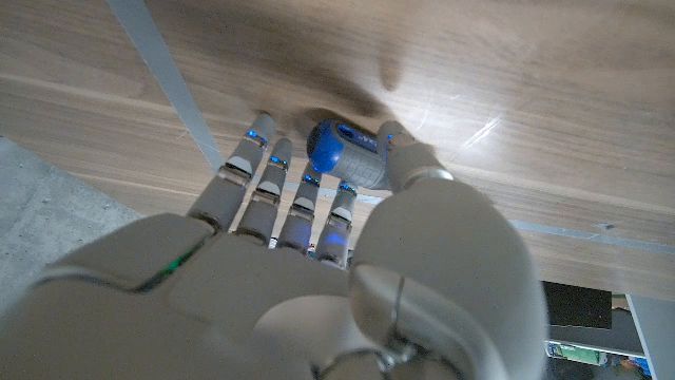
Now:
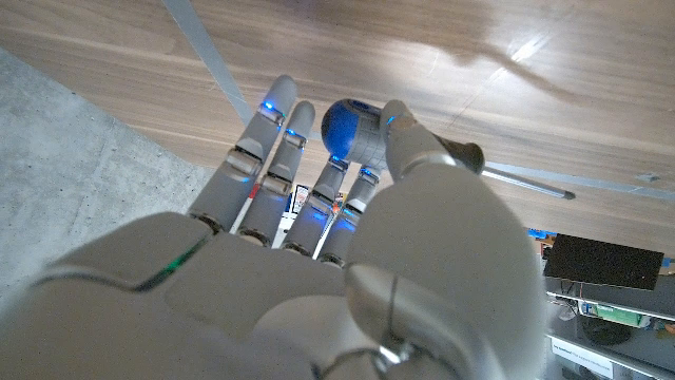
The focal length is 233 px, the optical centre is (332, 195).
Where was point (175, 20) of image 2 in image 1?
[146, 63]
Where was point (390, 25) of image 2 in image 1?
[383, 82]
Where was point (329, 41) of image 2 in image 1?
[319, 94]
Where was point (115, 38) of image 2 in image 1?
[67, 78]
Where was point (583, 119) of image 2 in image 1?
[554, 174]
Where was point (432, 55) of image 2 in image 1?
[422, 112]
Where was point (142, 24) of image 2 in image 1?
[105, 65]
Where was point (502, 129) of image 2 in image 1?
[482, 182]
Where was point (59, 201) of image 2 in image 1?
out of view
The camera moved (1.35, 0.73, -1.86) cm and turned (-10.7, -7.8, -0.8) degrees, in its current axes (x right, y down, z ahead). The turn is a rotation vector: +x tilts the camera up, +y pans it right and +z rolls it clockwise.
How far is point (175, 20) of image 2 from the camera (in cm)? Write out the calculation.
In image 1: (146, 63)
Lens distortion: small, but non-square pixels can throw off triangulation
Depth by eye ≈ 15.7 cm
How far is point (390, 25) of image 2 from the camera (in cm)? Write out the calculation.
In image 1: (383, 82)
Lens distortion: small, but non-square pixels can throw off triangulation
Depth by eye ≈ 13.2 cm
